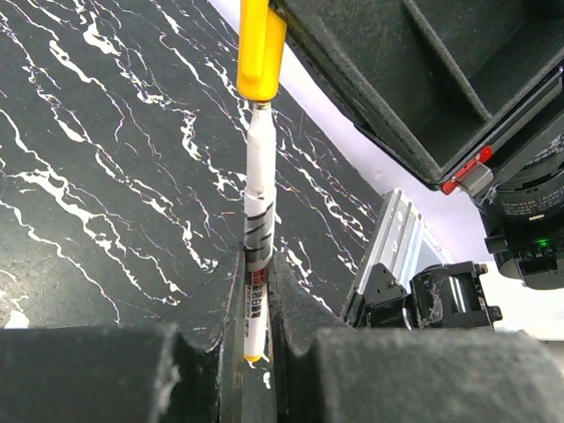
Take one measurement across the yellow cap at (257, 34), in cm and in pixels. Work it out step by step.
Physical size ≈ 1.1 cm
Edges: (239, 34), (284, 35)
Size in pixels = sqrt((284 - 239)^2 + (35 - 34)^2) = 45 px
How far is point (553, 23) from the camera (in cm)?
11.5
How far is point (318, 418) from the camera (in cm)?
3.0
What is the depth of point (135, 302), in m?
0.321
